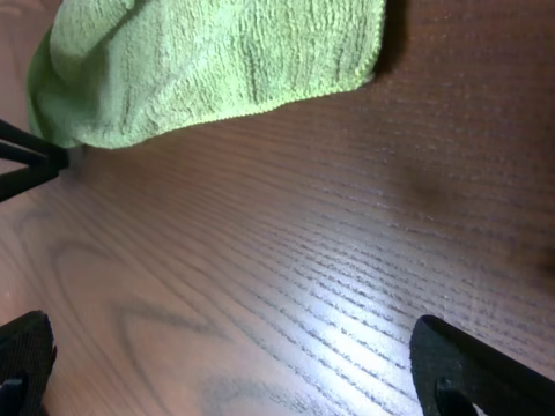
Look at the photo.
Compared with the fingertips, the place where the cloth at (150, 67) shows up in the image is higher.
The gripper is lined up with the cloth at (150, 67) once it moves 1.9 inches to the left and 2.1 inches up.
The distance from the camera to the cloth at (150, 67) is 9.1 inches.
